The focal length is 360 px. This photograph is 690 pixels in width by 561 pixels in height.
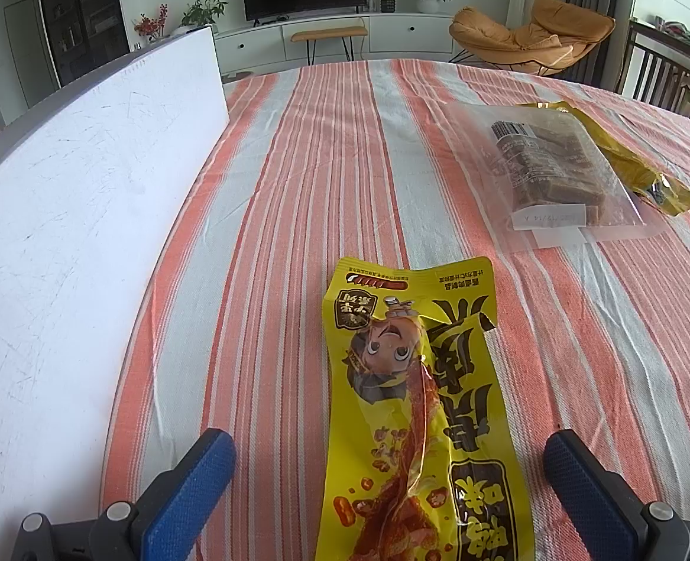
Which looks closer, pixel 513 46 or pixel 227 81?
pixel 513 46

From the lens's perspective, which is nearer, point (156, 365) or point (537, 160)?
point (156, 365)

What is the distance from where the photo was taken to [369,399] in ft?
0.357

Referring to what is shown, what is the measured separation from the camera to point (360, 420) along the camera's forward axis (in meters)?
0.105

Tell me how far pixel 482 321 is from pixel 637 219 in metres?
0.130

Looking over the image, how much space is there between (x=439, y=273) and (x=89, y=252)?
14.6 centimetres

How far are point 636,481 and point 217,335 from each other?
0.556ft

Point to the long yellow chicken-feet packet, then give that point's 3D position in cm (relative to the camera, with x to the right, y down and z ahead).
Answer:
(412,454), at (1.8, 4.7, 8.9)

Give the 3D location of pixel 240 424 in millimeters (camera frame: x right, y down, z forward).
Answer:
(-37, 48, 114)

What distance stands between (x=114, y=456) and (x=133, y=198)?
11.7 cm

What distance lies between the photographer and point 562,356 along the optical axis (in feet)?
0.391

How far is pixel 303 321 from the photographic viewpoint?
142 millimetres

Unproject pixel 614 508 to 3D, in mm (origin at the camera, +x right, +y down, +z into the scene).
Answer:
(59, 49, 52)

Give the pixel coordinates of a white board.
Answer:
(58, 229)

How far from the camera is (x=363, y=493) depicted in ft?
0.288

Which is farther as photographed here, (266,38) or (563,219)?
(266,38)

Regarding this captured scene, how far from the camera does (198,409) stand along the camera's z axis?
119 millimetres

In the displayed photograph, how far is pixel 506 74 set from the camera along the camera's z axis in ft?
1.274

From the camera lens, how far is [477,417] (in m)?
0.095
